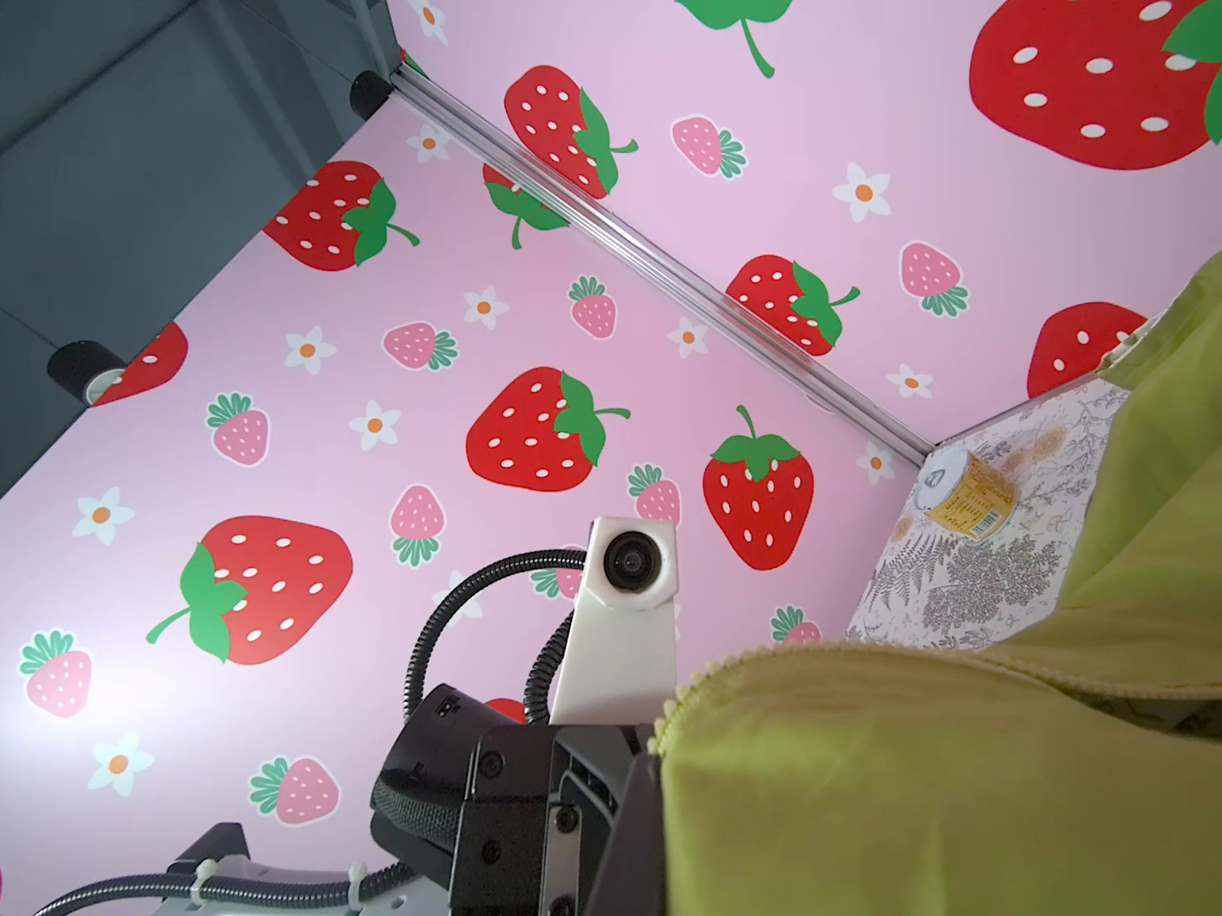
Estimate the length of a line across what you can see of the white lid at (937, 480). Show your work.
Physical size ≈ 7.5 cm
Edges: (921, 510), (956, 445)
Size in the image = √((956 - 921)² + (510 - 445)²) = 74 px
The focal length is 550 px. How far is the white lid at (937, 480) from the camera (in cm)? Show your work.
Depth = focal length · physical size / size in the image = 550 · 7.5 / 74 = 55.7 cm
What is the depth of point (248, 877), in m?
0.296
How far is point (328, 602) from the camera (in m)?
0.670
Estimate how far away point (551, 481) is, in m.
0.748
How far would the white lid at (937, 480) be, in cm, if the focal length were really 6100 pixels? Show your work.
Depth = focal length · physical size / size in the image = 6100 · 7.5 / 74 = 618.2 cm
